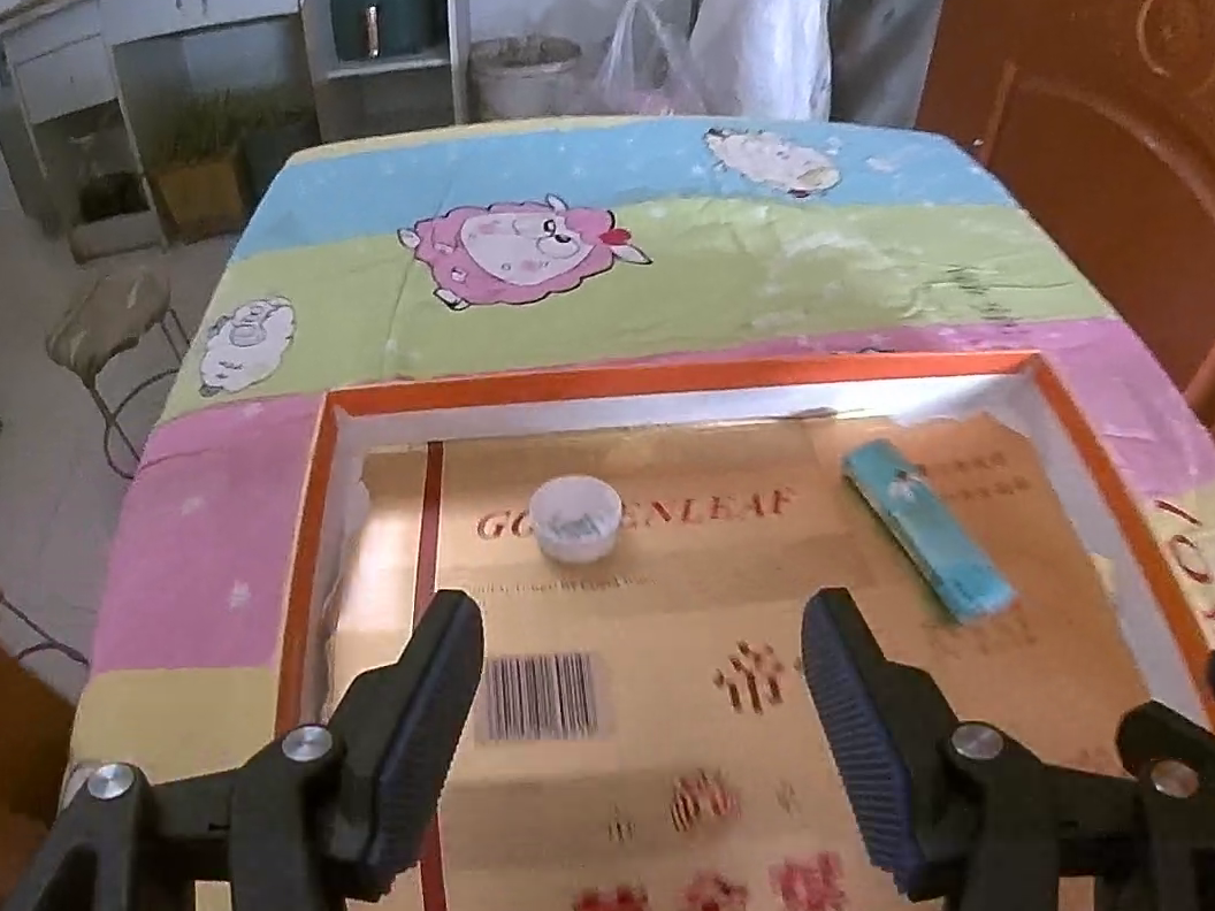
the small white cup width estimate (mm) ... 31
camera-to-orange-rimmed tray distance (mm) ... 213
